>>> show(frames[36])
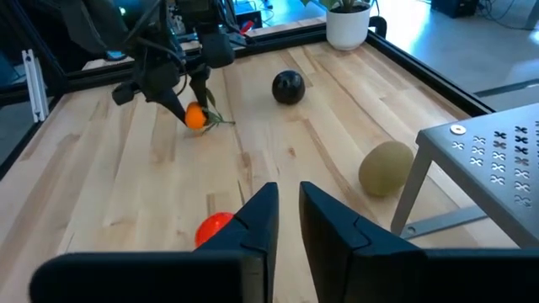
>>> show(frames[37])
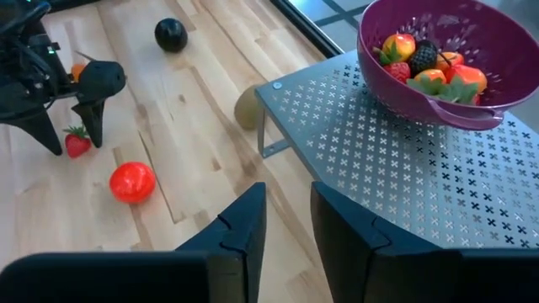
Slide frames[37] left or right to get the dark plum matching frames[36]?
right
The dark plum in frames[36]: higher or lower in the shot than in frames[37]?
lower
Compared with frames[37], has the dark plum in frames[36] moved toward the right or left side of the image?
right
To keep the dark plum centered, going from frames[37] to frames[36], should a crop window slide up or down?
down
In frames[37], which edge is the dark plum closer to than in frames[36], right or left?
left
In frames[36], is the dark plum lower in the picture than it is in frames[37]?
yes
